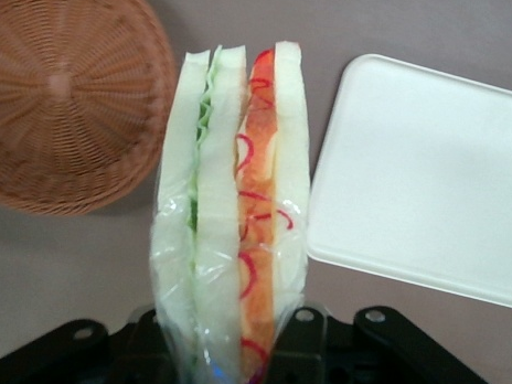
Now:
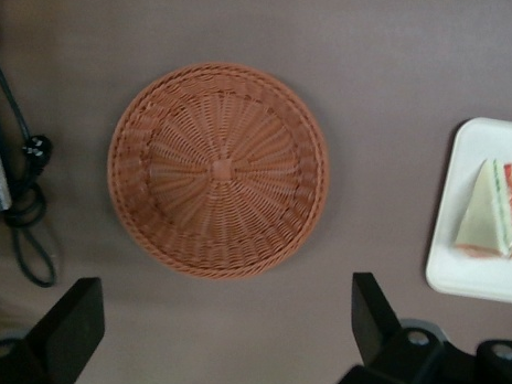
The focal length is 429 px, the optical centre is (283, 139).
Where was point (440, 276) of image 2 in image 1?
[315, 241]
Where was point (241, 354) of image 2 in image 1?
[82, 307]
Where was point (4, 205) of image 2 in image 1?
out of view
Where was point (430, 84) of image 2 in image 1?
[320, 7]
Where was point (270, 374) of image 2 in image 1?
hidden
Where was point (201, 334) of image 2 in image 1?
[37, 280]
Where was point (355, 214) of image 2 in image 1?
hidden
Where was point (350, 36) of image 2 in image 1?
out of view
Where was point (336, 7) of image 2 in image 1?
out of view
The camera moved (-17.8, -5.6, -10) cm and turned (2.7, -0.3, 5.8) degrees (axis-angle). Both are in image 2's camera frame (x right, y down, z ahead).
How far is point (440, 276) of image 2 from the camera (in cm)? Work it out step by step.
In image 1: (315, 241)
Lens distortion: small
Without the rotation = (315, 241) rotated by (-2.7, 0.3, -5.8) degrees = (329, 259)
Parallax in x = 329 − 440 = -111 px
Pixels from centre = 329 − 283 = 46 px
Depth = (focal length × move right − pixels from centre × move ahead) / parallax = (429 × (-17.8) − 46 × (-10)) / (-111) = (-7636.2 − (-460)) / (-111) = -7176.2 / (-111) = 64.7 cm
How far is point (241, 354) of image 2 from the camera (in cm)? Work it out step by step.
In image 1: (82, 307)
Lens distortion: small
Without the rotation = (82, 307) rotated by (-2.7, 0.3, -5.8) degrees = (100, 350)
Parallax in x = 100 − 241 = -141 px
Pixels from centre = 100 − 283 = -183 px
Depth = (focal length × move right − pixels from centre × move ahead) / parallax = (429 × (-17.8) − (-183) × (-10)) / (-141) = (-7636.2 − 1830) / (-141) = -9466.2 / (-141) = 67.1 cm
